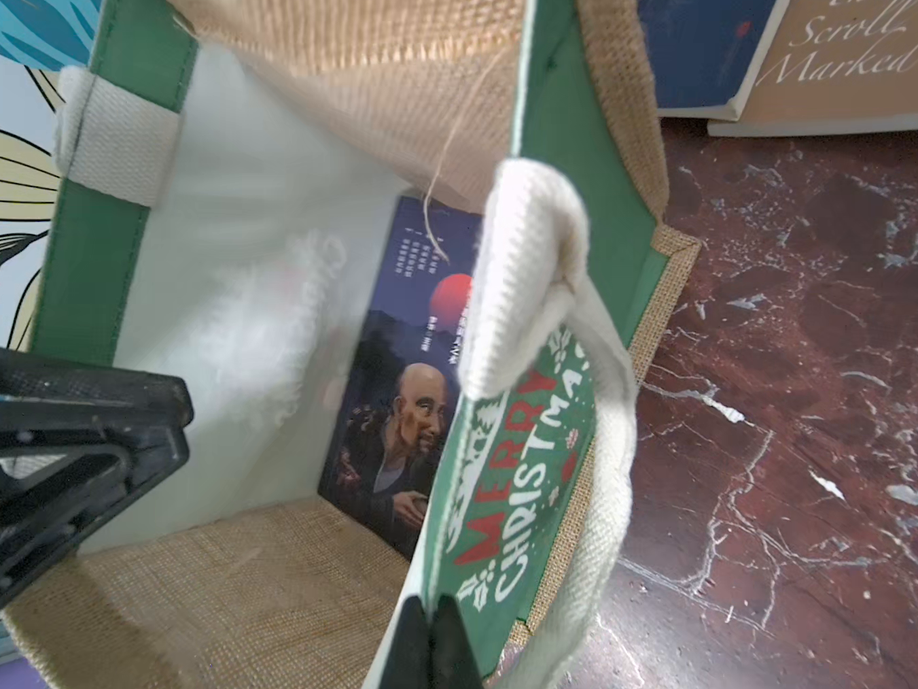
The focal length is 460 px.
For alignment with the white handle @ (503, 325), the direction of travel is right.
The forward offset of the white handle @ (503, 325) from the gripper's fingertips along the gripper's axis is 1.0cm.
